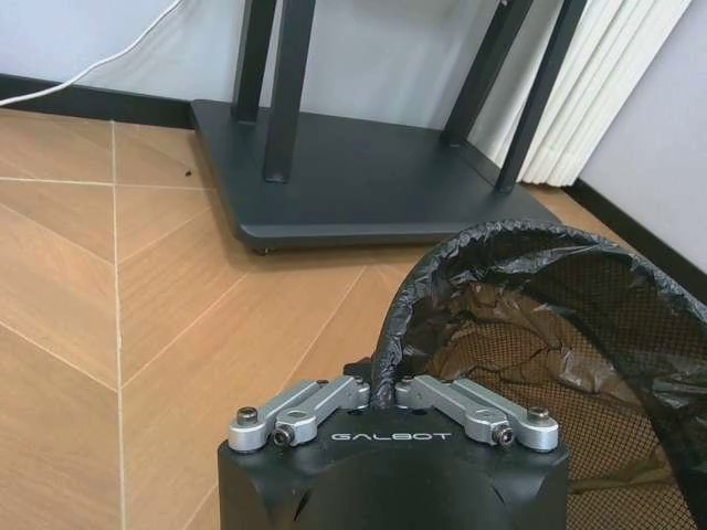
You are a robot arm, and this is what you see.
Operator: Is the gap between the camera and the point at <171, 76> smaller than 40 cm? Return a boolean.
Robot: false
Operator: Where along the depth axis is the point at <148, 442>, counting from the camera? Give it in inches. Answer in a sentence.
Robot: The point at <148, 442> lies at roughly 16.5 in from the camera.
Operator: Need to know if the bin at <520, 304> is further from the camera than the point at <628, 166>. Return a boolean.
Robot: false
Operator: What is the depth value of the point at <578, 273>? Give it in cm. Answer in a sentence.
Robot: The camera sees the point at <578, 273> at a depth of 24.1 cm.
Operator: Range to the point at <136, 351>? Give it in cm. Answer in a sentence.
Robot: Looking through the camera, the point at <136, 351> is about 49.0 cm away.
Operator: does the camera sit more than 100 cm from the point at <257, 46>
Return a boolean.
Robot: false
